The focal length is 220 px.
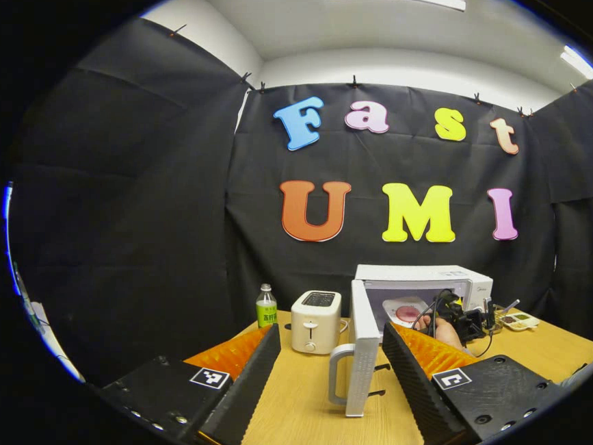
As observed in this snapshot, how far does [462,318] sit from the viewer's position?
1.010 ft

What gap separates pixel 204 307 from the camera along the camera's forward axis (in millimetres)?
837

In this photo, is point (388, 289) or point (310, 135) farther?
point (310, 135)

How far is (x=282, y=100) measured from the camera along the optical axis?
3.523ft

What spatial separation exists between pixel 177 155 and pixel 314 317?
84.1 cm

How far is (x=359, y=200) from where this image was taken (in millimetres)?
907

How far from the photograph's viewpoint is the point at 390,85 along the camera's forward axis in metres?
0.931

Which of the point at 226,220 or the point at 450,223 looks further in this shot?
the point at 226,220

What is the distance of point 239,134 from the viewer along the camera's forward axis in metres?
1.083

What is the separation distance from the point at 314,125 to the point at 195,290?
3.349 ft

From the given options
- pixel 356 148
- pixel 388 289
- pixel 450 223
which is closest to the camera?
pixel 388 289

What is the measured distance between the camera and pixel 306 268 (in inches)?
35.75

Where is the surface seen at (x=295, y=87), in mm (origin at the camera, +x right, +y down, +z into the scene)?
(-54, -906, 1073)

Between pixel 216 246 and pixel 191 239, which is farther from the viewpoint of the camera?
pixel 216 246

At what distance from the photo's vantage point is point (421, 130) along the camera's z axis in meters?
0.875

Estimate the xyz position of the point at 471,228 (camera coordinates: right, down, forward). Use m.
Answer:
(0.767, 0.022, 0.742)

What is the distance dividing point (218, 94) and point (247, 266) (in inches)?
39.04

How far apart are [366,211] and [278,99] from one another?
886mm

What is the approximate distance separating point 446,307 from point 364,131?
3.070ft

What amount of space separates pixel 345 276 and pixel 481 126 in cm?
118.6

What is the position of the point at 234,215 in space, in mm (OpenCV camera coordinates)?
(-295, -39, 1002)

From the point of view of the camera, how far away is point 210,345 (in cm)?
80.8

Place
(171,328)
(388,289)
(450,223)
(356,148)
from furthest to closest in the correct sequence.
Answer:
(356,148), (450,223), (171,328), (388,289)
